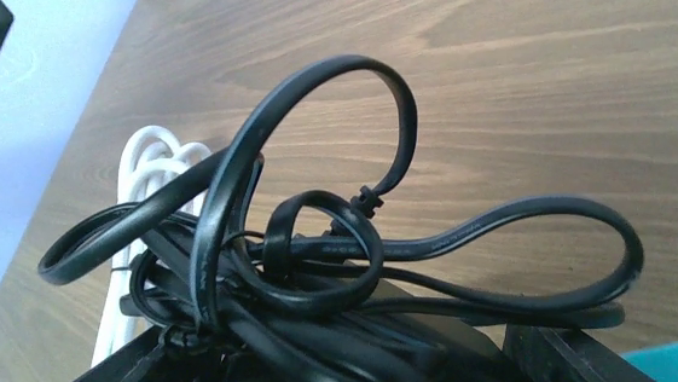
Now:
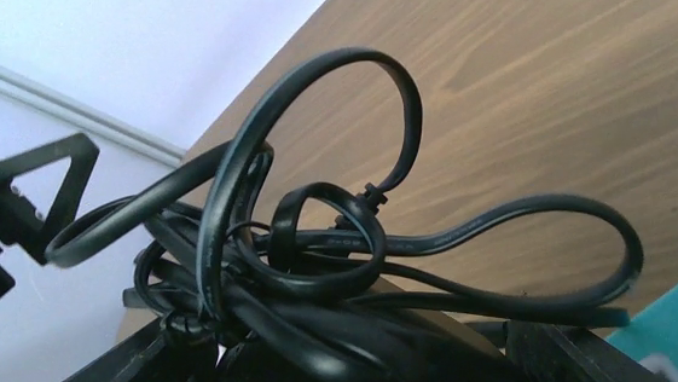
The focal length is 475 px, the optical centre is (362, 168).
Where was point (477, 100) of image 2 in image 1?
[447, 69]
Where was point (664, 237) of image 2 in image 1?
[551, 292]
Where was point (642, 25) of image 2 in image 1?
[623, 64]
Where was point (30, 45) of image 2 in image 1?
out of view
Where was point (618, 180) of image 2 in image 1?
[537, 220]
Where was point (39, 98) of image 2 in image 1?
out of view
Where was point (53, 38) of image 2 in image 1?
out of view
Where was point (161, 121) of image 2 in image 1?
out of view
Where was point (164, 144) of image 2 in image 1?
out of view
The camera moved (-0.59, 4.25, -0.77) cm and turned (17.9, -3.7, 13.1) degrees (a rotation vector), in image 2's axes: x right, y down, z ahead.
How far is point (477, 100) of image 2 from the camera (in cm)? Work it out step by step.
Same point in image 1: (447, 69)
Lens distortion: small
Corrected for the turn = (447, 69) rotated by (-17.9, 3.7, -13.1) degrees = (469, 197)
Disparity in y = 197 - 100 = 97 px
Pixels from centre = 197 - 168 = 29 px
Depth = (focal length * move down - pixels from centre * move ahead) / disparity = (475 * 4.25 - 29 * (-0.77)) / 97 = (2018.75 - (-22.33)) / 97 = 2041.08 / 97 = 21.0 cm
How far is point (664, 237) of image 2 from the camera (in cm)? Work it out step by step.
Same point in image 1: (551, 292)
Lens distortion: small
Corrected for the turn = (551, 292) rotated by (-17.9, 3.7, -13.1) degrees = (661, 415)
Disparity in y = 415 - 237 = 178 px
Pixels from centre = 415 - 168 = 247 px
Depth = (focal length * move down - pixels from centre * move ahead) / disparity = (475 * 4.25 - 247 * (-0.77)) / 178 = (2018.75 - (-190.19)) / 178 = 2208.94 / 178 = 12.4 cm
